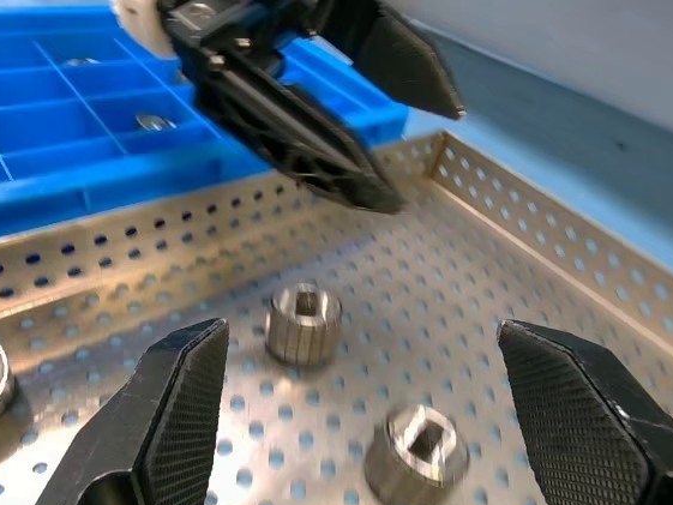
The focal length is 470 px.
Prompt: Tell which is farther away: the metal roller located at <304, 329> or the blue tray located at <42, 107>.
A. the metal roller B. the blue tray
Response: B

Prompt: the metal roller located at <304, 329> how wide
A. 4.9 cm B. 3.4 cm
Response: B

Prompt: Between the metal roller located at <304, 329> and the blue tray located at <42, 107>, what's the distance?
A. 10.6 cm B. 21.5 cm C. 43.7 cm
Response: B

